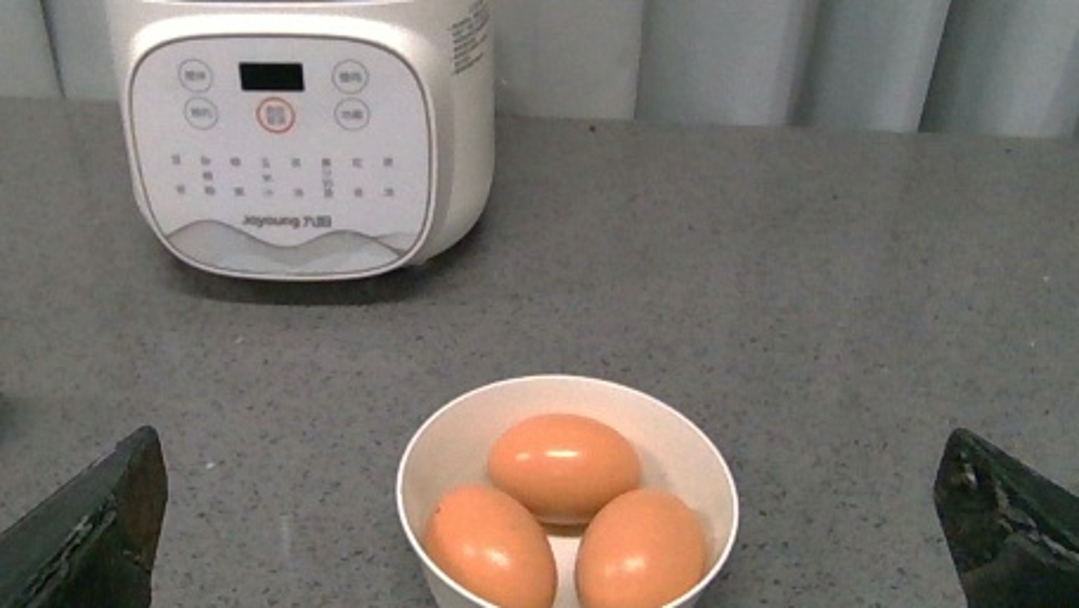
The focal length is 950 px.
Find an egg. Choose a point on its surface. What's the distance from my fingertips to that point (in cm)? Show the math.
Where the fingertips would meet: pixel (530, 453), depth ≈ 10.0 cm
Egg: pixel (483, 538), depth ≈ 31.4 cm
Forward = object depth - fingertip depth = 31.4 - 10.0 = 21.4 cm
Right of the fingertips ≈ 0.1 cm
Down from the fingertips ≈ 7.6 cm
Total distance = √(forward² + right² + down²) = √(21.4² + 0.1² + 7.6²) = 22.7 cm
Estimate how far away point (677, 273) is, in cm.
52.9
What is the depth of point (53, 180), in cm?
63.5
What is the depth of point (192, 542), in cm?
36.6
